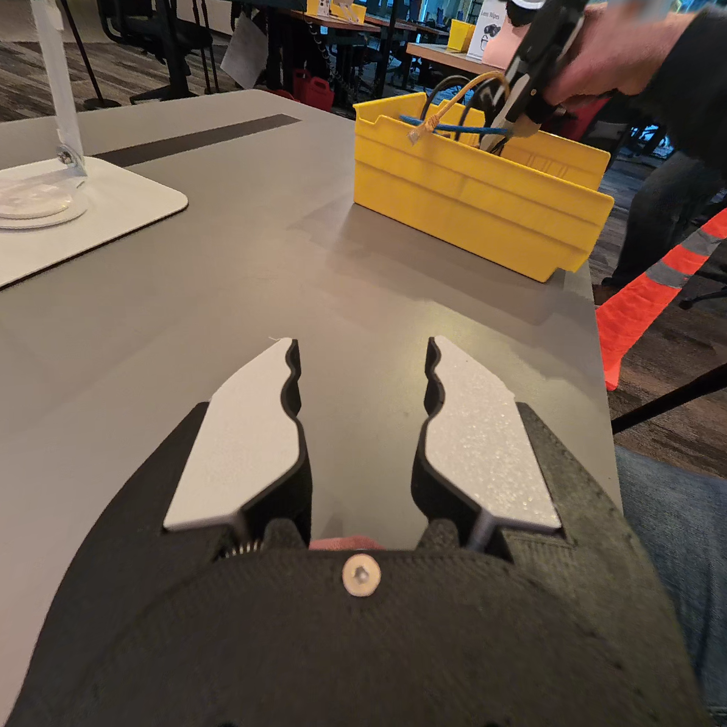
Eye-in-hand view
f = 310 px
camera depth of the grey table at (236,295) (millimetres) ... 260
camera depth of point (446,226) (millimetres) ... 369
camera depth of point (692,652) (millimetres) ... 183
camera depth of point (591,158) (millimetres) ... 411
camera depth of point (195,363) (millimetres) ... 210
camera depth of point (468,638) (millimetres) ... 43
